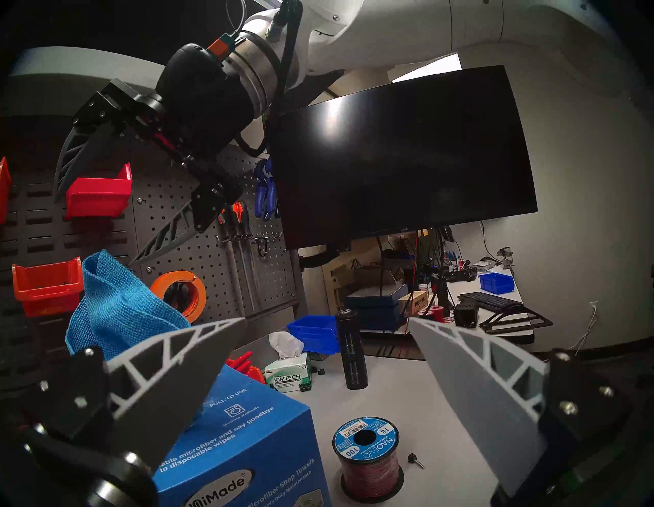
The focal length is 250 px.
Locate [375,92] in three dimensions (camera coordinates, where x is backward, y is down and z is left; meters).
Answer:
(-0.548, -0.380, -0.117)

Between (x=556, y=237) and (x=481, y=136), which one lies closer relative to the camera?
(x=481, y=136)

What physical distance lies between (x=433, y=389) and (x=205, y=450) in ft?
1.828

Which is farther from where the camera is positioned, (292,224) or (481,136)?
(292,224)

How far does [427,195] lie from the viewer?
0.550m

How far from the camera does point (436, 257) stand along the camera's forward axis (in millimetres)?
1863

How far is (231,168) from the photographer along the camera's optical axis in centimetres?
70.2

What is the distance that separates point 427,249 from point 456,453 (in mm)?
1630

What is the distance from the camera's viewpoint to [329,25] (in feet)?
0.642

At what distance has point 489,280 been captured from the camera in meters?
1.241

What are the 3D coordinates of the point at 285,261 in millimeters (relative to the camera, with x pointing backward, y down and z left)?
(-838, 23, 135)

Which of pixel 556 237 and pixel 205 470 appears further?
pixel 556 237

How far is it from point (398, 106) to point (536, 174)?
187.8 centimetres

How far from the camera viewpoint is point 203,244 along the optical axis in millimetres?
606

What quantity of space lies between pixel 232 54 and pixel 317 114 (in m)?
0.468

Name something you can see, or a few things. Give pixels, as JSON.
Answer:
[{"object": "towel", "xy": [119, 311]}]

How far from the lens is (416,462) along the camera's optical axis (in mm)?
351

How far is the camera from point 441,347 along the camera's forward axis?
8.3 cm
